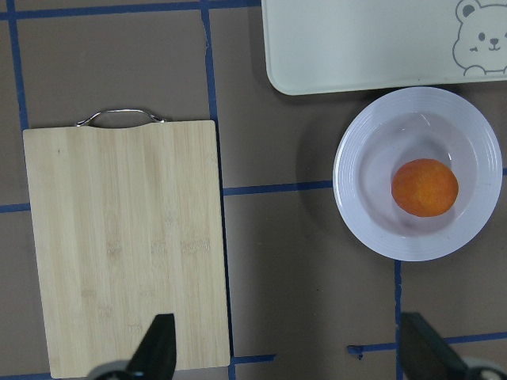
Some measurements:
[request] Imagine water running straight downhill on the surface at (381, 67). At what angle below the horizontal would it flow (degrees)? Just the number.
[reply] 1
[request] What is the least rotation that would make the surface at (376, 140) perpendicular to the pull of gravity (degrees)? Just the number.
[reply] 29
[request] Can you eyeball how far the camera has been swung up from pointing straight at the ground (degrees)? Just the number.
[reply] 6
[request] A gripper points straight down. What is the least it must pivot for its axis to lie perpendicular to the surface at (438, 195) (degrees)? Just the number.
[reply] 5
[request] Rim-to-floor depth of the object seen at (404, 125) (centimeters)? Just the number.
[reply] 2.9
